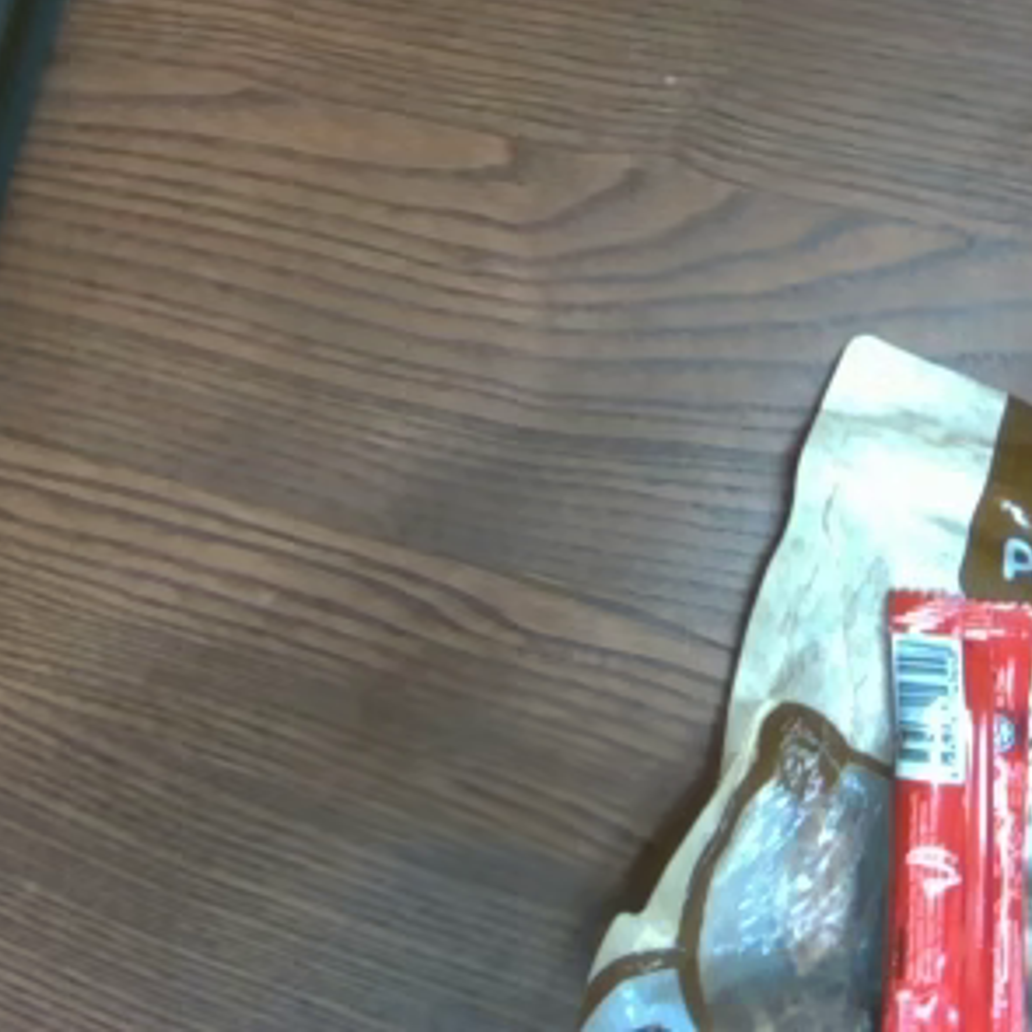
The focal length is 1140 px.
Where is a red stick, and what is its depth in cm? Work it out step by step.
Position in the image: (963, 645)
Opposite edges: (893, 811), (1023, 813)
Span in the image = √((1023 − 893)² + (813 − 811)²) = 130 px
Physical span ≈ 2.8 cm
Distance = focal length × physical span / span in the image = 1140 × 2.8 / 130 = 24.6 cm
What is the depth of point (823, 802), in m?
0.27
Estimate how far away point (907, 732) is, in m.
0.26
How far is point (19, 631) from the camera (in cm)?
32.8
